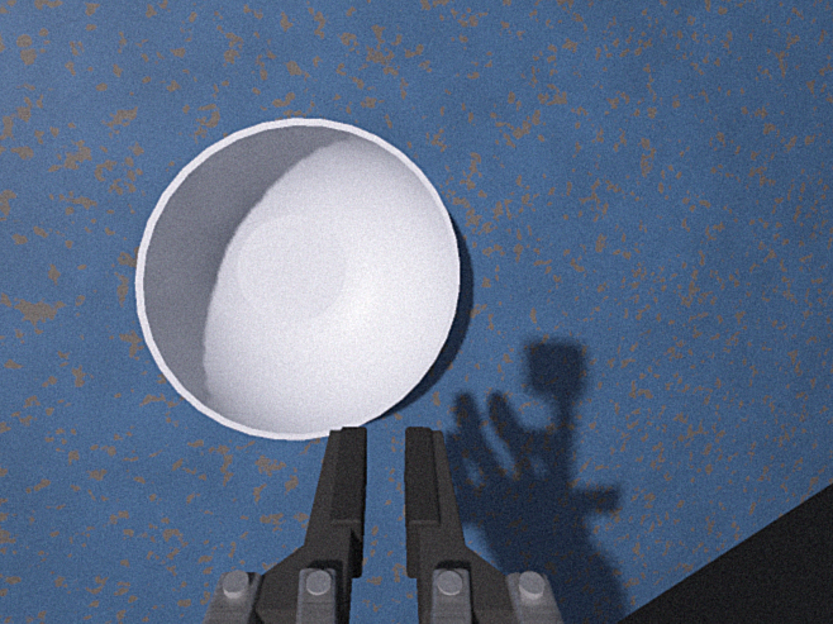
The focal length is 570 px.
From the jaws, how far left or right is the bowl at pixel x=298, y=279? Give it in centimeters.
5.1 centimeters to the left.
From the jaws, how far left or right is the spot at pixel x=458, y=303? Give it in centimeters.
4.4 centimeters to the right.
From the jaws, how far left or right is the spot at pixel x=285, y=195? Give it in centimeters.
5.6 centimeters to the left.
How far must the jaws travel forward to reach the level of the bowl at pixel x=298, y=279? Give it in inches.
About 6.9 inches.
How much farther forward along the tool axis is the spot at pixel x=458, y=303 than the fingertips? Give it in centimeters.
About 20.6 centimeters.
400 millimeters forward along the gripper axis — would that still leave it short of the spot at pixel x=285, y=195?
No.
